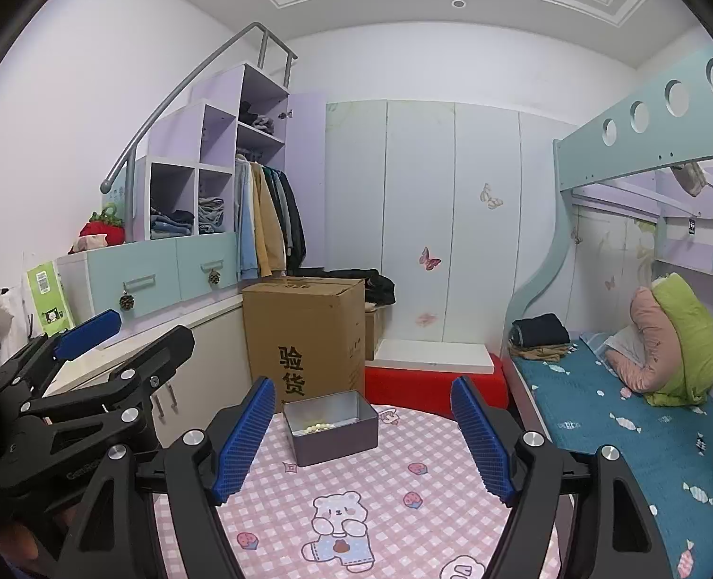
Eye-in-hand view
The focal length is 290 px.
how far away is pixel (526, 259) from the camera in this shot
That's 1503 millimetres.
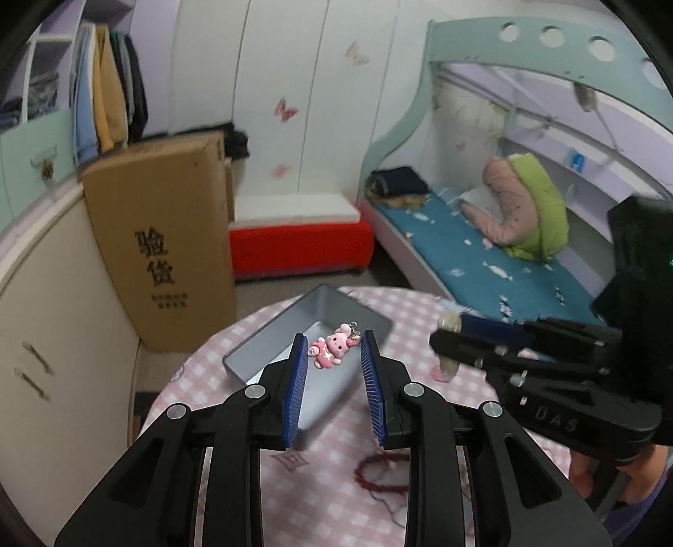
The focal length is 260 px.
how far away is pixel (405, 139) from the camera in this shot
That's 1402 millimetres.
